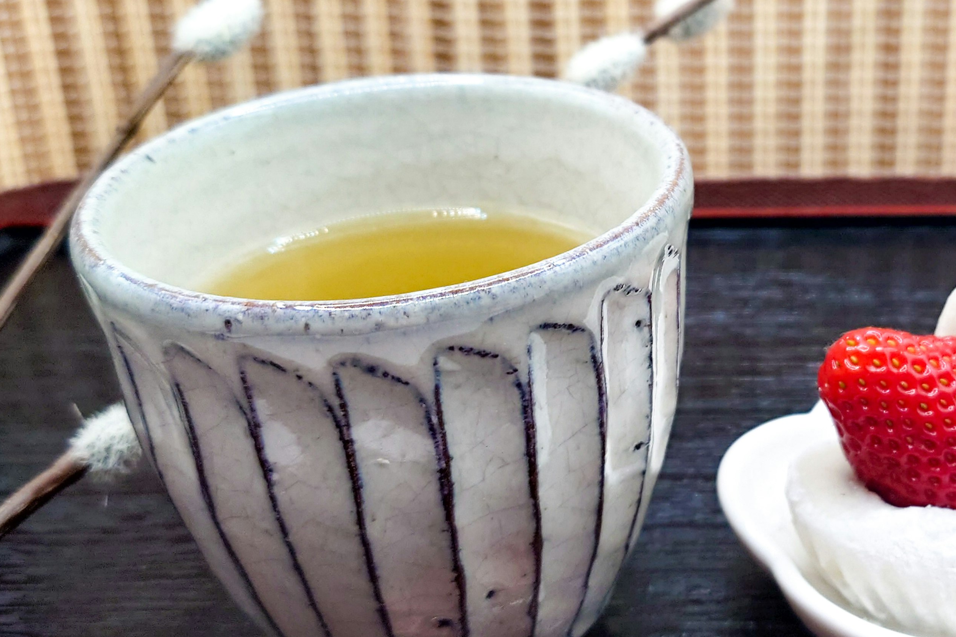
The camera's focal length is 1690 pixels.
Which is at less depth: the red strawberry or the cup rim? Going with the cup rim.
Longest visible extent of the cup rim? Estimated 83 mm.
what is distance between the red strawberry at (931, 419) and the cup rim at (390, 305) Approximately 93 mm.
